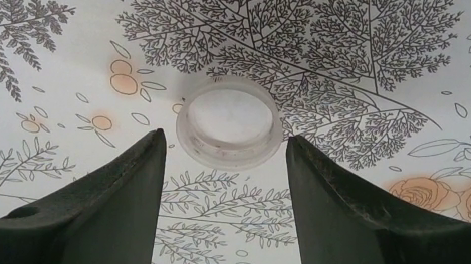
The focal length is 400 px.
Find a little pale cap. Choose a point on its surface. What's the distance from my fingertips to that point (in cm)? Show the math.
Where the fingertips would meet: pixel (225, 141), depth ≈ 14.9 cm
Little pale cap: pixel (229, 124), depth ≈ 16.8 cm
Forward = object depth - fingertip depth = 16.8 - 14.9 = 1.9 cm
Right of the fingertips ≈ 0.2 cm
Down from the fingertips ≈ -0.5 cm
Straight-line distance = √(forward² + right² + down²) = √(1.9² + 0.2² + (-0.5)²) = 2.0 cm
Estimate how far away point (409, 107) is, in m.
0.16
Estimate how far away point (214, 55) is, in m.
0.15
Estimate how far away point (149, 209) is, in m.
0.12
